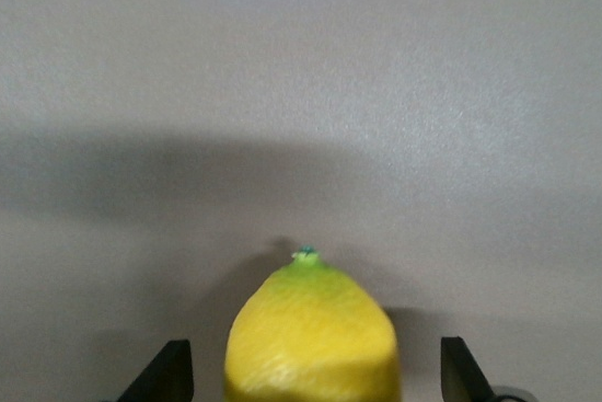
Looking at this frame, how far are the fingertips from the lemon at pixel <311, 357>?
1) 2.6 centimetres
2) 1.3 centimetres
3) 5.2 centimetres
3
